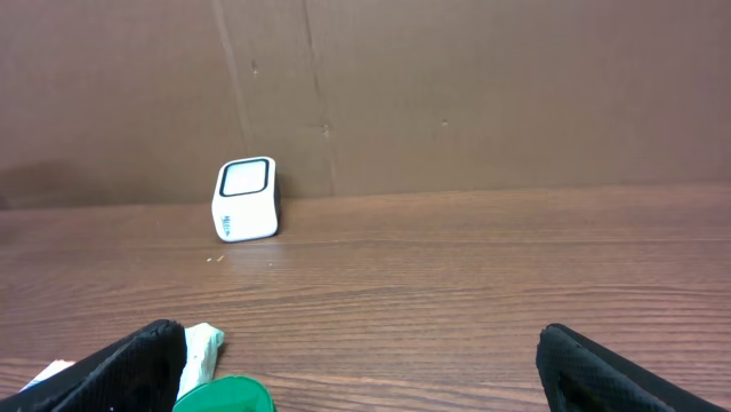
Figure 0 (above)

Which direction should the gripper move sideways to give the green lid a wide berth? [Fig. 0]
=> right
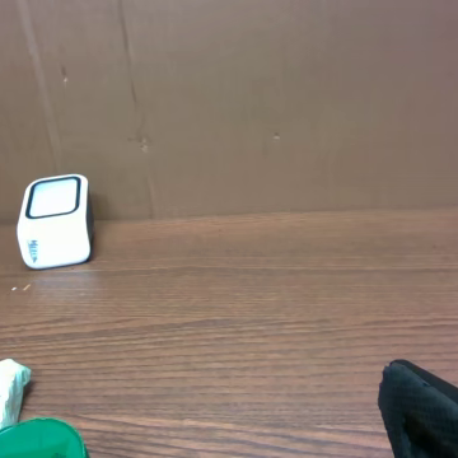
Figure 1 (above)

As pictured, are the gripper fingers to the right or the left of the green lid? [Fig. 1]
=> right
